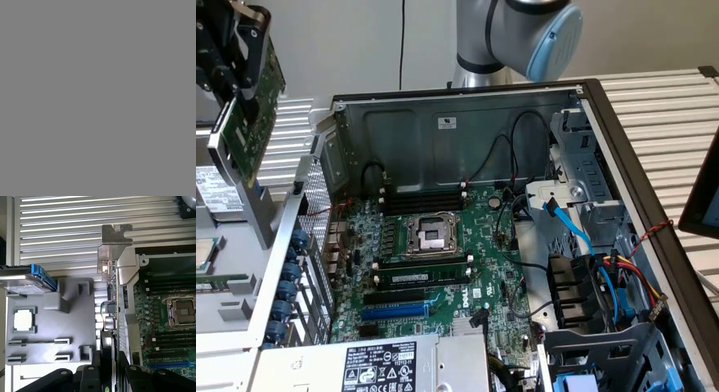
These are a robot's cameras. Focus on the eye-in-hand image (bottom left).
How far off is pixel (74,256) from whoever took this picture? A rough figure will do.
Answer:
43 centimeters from the camera.
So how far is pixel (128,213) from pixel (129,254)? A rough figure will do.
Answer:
Around 27 centimeters.
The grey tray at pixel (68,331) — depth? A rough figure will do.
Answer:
Somewhere near 39 centimeters.
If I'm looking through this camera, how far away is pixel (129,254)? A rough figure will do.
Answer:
Estimated at 25 centimeters.
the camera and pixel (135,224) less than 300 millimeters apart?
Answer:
No.
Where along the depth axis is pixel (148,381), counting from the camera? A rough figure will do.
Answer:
Somewhere near 8 centimeters.
